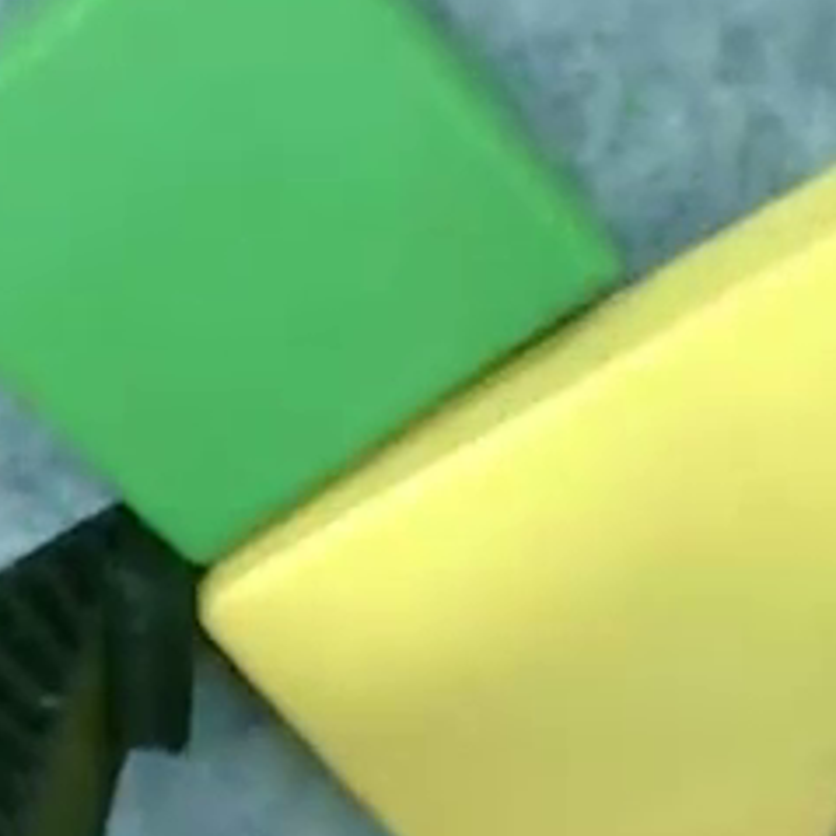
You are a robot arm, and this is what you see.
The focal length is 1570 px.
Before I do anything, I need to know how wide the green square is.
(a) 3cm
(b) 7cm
a
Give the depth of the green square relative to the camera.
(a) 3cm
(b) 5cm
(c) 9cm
c
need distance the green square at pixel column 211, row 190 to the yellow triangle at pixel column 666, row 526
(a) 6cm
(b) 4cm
b
